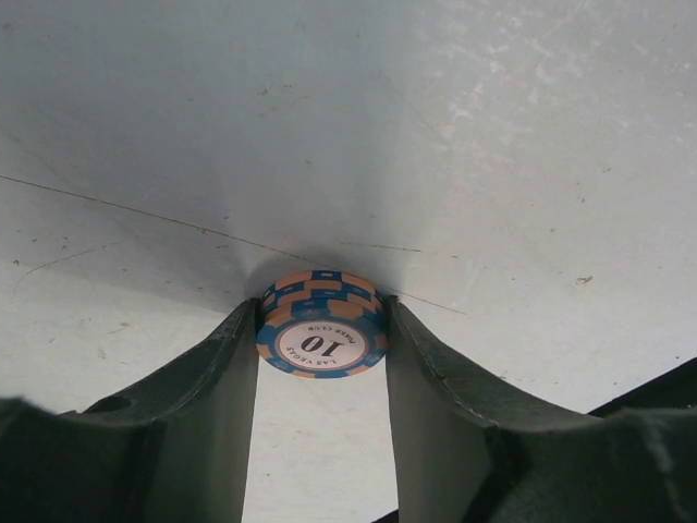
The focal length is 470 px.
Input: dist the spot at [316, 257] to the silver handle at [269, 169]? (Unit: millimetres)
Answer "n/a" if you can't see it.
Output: n/a
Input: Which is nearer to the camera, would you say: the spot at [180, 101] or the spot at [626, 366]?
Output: Should be the spot at [180, 101].
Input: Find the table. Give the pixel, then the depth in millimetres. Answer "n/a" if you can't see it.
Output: [516, 163], 110mm
